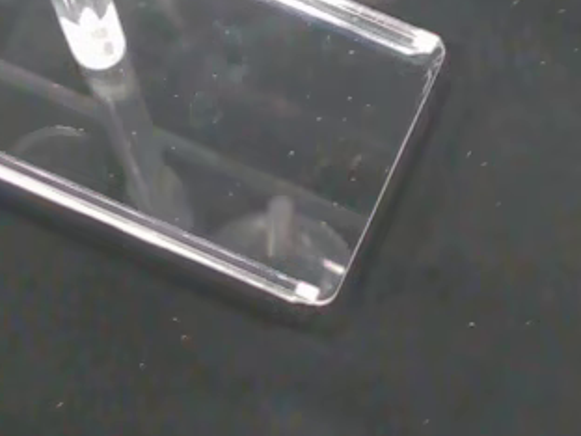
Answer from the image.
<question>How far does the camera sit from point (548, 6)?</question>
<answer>Estimated at 37.0cm.</answer>
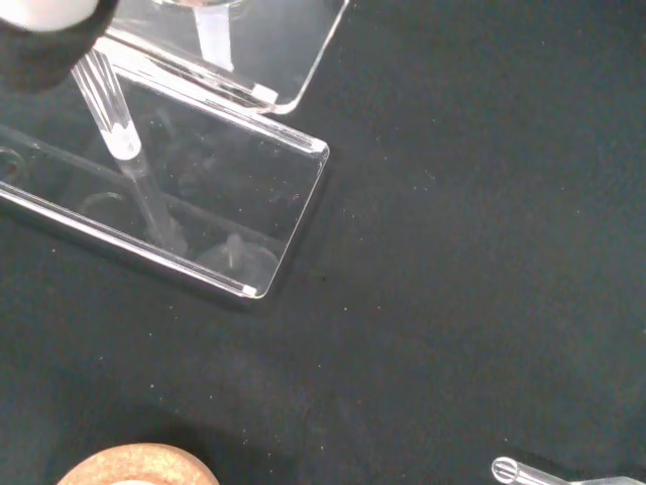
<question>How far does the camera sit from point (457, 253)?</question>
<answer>Estimated at 33.4cm.</answer>
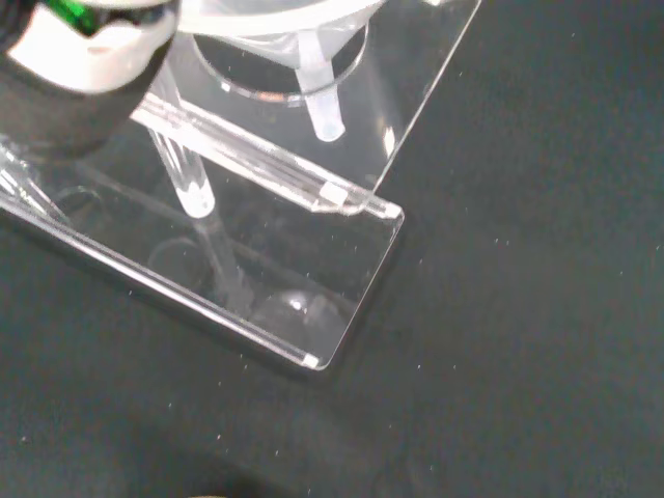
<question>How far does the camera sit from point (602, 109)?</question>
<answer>Estimated at 37.3cm.</answer>
